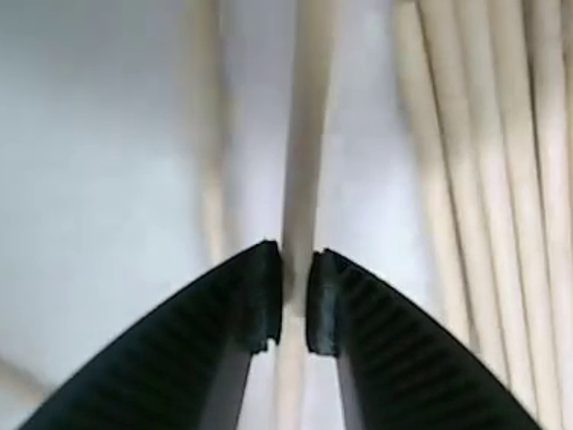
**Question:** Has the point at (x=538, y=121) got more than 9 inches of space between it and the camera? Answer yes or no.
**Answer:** No

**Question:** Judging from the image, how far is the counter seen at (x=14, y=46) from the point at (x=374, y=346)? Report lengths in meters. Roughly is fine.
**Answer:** 0.09 meters

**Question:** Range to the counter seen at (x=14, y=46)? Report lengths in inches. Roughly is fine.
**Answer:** 5 inches

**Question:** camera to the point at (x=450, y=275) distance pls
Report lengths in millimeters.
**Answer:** 160 millimeters

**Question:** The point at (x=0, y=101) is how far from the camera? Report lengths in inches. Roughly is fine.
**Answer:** 6 inches

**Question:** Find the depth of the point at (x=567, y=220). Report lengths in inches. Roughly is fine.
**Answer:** 6 inches

